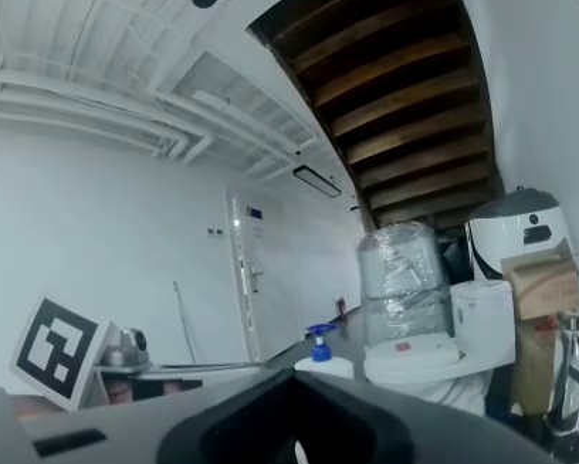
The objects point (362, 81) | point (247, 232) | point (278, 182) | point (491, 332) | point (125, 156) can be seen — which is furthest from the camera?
point (278, 182)

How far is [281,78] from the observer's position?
5.100 ft

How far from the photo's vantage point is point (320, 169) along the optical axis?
11.303 feet

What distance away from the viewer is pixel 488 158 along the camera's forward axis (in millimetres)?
1419

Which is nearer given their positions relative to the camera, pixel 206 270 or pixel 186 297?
pixel 186 297

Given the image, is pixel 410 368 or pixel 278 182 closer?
pixel 410 368

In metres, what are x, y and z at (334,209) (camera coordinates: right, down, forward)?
(0.904, -0.475, 4.350)

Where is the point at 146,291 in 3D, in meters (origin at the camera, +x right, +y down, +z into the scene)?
(-1.164, 0.445, 1.533)

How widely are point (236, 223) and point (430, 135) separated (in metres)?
2.08

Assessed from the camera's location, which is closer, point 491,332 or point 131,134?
point 491,332

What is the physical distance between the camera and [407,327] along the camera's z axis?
103.0 centimetres

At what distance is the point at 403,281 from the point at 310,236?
7.798 feet

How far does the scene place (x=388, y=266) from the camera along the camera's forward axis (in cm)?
118.8

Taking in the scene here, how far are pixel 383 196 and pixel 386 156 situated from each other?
16.42 inches

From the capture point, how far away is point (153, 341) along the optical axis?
1422 mm

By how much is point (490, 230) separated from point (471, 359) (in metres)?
0.68

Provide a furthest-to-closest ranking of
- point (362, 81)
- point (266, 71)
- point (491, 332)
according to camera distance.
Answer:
1. point (266, 71)
2. point (362, 81)
3. point (491, 332)

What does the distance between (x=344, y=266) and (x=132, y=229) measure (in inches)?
137.10

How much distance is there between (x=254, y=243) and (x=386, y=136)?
1.78 metres

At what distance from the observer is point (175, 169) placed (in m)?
2.07

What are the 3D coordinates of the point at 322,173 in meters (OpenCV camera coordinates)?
(0.547, -0.982, 3.577)

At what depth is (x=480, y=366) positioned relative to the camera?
0.53m

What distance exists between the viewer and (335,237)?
4.10 metres
